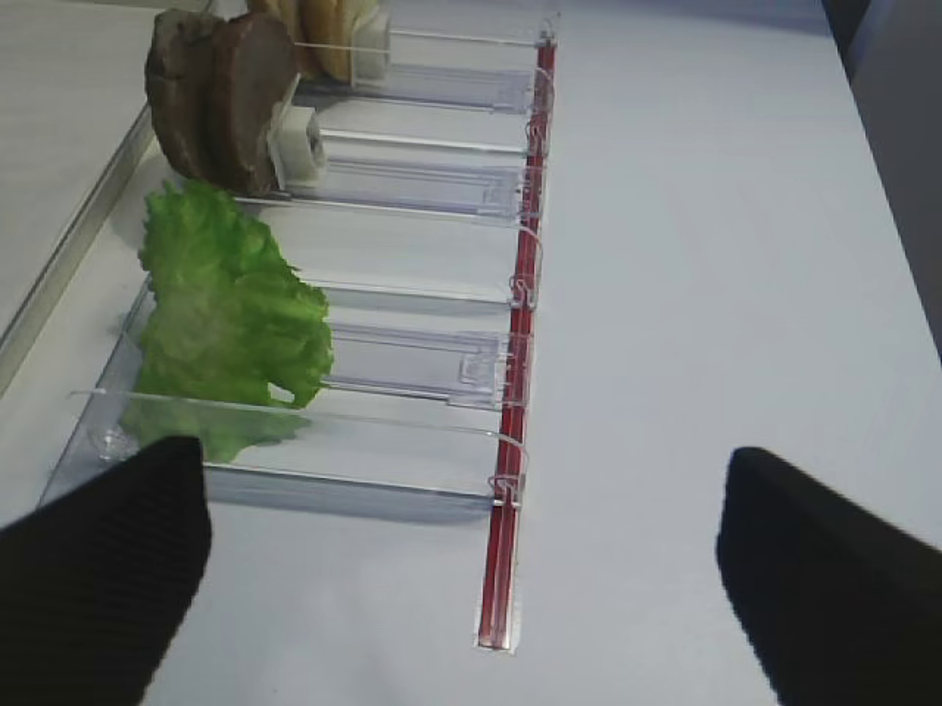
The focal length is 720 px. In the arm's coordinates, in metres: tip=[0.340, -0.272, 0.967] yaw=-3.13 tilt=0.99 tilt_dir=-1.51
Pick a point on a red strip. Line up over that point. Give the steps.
Red strip: pixel (508, 487)
Where the gripper would land: (500, 671)
Error right in the image ≈ 0.005 m
Error up in the image ≈ 0.071 m
Image right, in the arm's axes = (cos(yaw), sin(yaw)) = (cos(-3.13), sin(-3.13)) = (-1.000, -0.012)
Image up, in the arm's axes = (-sin(yaw), cos(yaw)) = (0.012, -1.000)
Move = error right × image right + error up × image up = 0.005 × (-1.000, -0.012) + 0.071 × (0.012, -1.000) = (-0.004, -0.071) m
New position = tip + move = (0.340, -0.272) + (-0.004, -0.071) = (0.336, -0.343) m
Length of the move = √((-0.004)² + (-0.071)²) = 0.071 m
Lined up already (within 0.02 m)? 0.071 ≥ 0.02, so no
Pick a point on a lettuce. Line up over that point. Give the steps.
Lettuce: pixel (228, 315)
Where the gripper would land: (500, 671)
Error right in the image ≈ -0.102 m
Error up in the image ≈ 0.116 m
Image right, in the arm's axes = (cos(yaw), sin(yaw)) = (cos(-3.13), sin(-3.13)) = (-1.000, -0.012)
Image up, in the arm's axes = (-sin(yaw), cos(yaw)) = (0.012, -1.000)
Move = error right × image right + error up × image up = -0.102 × (-1.000, -0.012) + 0.116 × (0.012, -1.000) = (0.103, -0.115) m
New position = tip + move = (0.340, -0.272) + (0.103, -0.115) = (0.443, -0.387) m
Length of the move = √(0.103² + (-0.115)²) = 0.154 m
Lined up already (within 0.02 m)? 0.154 ≥ 0.02, so no
